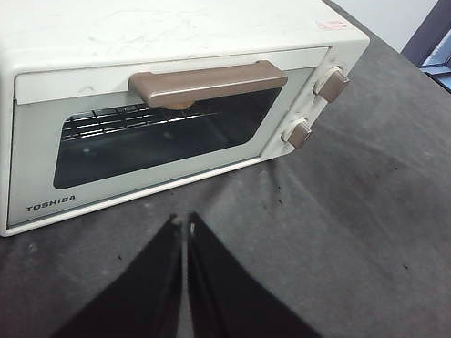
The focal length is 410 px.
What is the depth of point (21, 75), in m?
0.237
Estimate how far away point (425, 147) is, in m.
0.714
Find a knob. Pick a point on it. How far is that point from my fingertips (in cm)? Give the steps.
Where the fingertips would meet: at (185, 210), depth ≈ 13.3 cm
Knob: at (333, 83), depth ≈ 43.3 cm
Ahead = object depth − fingertip depth = 43.3 − 13.3 = 30.0 cm
Right of the fingertips ≈ 15.5 cm
Down from the fingertips ≈ -7.3 cm
Straight-line distance = √(ahead² + right² + down²) = √(30.0² + 15.5² + (-7.3)²) = 34.5 cm
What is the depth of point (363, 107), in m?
0.749
